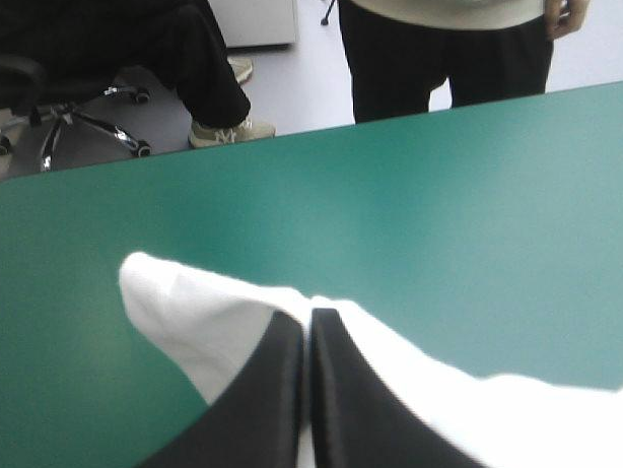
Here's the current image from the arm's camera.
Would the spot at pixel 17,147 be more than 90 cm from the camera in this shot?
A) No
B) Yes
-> B) Yes
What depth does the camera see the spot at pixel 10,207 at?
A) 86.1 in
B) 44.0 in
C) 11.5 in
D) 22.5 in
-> D) 22.5 in
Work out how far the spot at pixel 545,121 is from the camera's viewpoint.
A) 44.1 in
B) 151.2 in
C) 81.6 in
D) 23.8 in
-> D) 23.8 in
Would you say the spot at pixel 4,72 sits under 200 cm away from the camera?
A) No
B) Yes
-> B) Yes
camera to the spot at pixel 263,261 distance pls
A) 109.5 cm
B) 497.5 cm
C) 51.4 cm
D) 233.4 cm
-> C) 51.4 cm
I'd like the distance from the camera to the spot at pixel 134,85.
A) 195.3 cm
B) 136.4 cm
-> A) 195.3 cm
